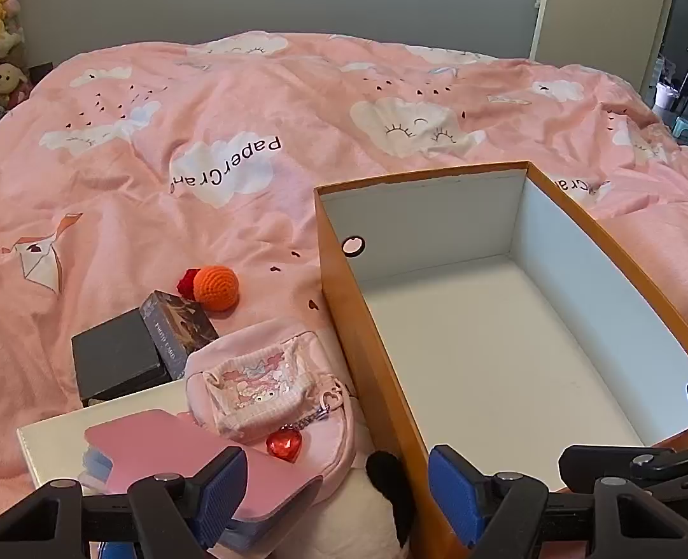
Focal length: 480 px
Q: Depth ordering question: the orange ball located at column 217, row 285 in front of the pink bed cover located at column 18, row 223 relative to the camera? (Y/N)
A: Y.
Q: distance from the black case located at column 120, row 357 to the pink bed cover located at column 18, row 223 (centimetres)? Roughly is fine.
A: About 28 cm.
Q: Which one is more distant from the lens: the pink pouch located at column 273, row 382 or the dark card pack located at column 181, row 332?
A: The dark card pack.
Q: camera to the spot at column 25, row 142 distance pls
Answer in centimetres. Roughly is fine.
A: About 64 cm.
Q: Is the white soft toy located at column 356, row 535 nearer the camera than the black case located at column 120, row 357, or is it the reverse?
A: The white soft toy.
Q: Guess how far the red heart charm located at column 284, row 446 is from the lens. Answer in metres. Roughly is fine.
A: About 0.23 m.
